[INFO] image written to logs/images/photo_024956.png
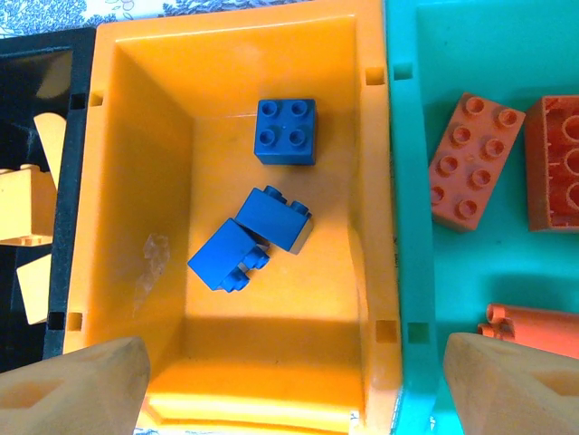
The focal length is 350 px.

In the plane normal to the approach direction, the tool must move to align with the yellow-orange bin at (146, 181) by 0.070 m to the left and 0.016 m up.
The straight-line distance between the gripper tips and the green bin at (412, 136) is 0.080 m.
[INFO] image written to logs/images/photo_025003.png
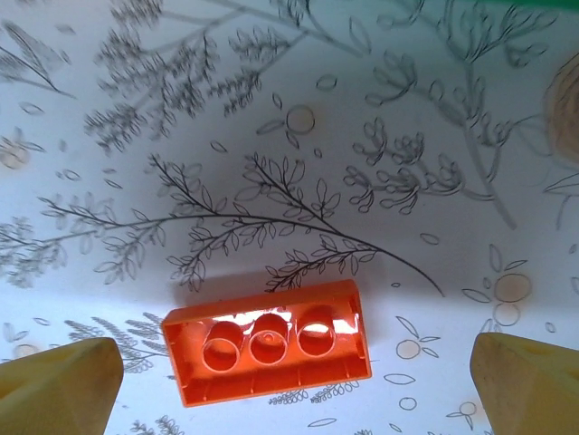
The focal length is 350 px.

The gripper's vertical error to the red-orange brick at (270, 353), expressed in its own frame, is 0.020 m down.
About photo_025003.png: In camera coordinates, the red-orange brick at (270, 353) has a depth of 0.118 m.
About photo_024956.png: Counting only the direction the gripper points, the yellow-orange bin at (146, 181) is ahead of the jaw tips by 0.090 m.
